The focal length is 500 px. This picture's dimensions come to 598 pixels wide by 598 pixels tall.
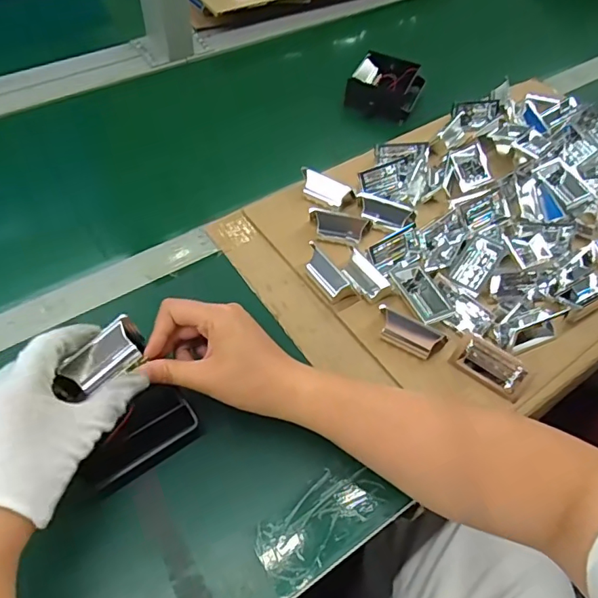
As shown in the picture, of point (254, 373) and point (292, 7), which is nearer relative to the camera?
point (254, 373)

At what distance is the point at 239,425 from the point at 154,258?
0.202 m

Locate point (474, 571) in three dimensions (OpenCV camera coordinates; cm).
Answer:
(18.1, 28.0, 51.3)

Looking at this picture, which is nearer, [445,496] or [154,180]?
[445,496]

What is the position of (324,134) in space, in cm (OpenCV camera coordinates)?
(4.8, -30.8, 93.3)

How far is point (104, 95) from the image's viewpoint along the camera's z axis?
0.927 metres

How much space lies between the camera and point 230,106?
0.941 metres

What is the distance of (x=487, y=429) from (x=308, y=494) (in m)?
0.142

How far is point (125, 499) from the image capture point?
0.369 m

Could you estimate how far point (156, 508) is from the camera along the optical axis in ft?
1.208

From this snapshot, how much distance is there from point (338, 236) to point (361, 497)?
0.867 ft

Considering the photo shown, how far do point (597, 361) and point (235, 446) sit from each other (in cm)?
34.8

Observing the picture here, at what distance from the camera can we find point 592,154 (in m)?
0.614

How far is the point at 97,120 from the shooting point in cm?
95.1

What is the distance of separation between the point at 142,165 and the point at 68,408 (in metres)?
0.789

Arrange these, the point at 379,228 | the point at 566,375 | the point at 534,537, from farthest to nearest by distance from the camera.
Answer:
the point at 379,228, the point at 566,375, the point at 534,537

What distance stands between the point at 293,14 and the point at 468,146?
45.6 centimetres

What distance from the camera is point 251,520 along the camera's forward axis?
0.369 metres

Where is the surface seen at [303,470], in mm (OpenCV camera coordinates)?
(3, 135, 391)

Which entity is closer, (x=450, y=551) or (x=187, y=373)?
(x=187, y=373)

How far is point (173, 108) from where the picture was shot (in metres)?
0.947

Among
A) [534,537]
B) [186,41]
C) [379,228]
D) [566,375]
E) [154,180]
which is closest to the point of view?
[534,537]

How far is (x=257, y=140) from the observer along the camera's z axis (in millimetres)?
964
